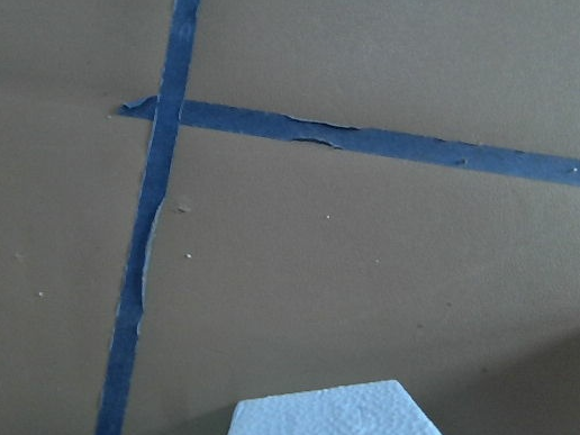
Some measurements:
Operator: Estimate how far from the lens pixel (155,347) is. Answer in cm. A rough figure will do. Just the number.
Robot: 19
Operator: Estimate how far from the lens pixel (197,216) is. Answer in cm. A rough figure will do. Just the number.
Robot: 20
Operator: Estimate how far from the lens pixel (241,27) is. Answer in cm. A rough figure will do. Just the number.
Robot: 20
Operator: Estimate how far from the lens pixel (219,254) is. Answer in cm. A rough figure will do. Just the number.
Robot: 19
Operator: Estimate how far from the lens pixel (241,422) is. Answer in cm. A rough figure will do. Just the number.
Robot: 17
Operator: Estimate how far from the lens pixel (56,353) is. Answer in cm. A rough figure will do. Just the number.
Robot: 19
